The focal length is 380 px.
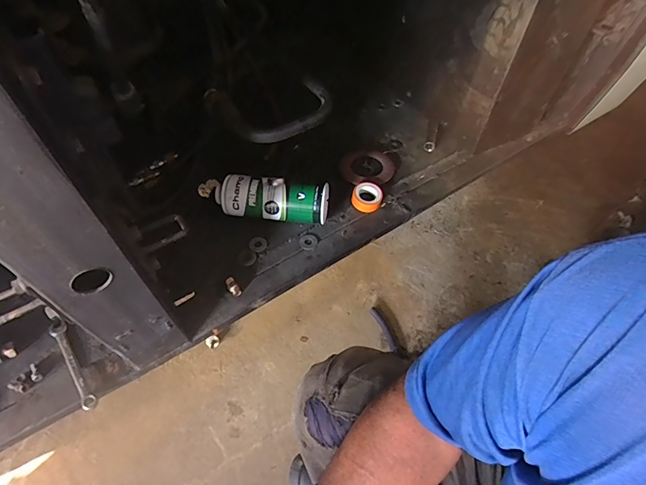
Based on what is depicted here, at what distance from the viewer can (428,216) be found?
3.664ft

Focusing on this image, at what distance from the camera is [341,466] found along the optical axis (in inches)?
13.42

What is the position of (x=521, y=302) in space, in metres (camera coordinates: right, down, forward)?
(0.120, 0.036, 0.235)

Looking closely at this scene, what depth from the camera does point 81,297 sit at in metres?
0.316

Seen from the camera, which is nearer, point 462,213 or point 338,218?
point 338,218

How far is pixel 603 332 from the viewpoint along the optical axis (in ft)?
0.588

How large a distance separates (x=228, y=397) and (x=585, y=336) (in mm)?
771

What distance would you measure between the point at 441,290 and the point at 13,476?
0.983 m

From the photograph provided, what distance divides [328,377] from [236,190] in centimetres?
30.7

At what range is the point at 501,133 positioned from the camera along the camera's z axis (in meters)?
0.703

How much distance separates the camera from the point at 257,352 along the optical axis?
34.71 inches

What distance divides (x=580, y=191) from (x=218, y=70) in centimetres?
105.2

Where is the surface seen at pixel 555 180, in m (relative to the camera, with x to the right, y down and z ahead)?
(0.676, -0.180, 1.130)

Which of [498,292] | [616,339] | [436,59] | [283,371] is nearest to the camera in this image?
[616,339]

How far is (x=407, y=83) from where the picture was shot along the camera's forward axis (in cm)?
79.2

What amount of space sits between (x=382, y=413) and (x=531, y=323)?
0.579 ft

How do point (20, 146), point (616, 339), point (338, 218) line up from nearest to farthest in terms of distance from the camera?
1. point (616, 339)
2. point (20, 146)
3. point (338, 218)

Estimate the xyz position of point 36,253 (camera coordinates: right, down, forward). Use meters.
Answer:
(-0.200, 0.008, 0.264)

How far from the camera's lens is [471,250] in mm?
1047

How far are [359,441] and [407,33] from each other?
2.315 ft

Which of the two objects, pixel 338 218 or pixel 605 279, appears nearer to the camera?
pixel 605 279

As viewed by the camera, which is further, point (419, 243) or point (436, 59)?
point (419, 243)

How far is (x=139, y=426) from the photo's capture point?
0.782 meters
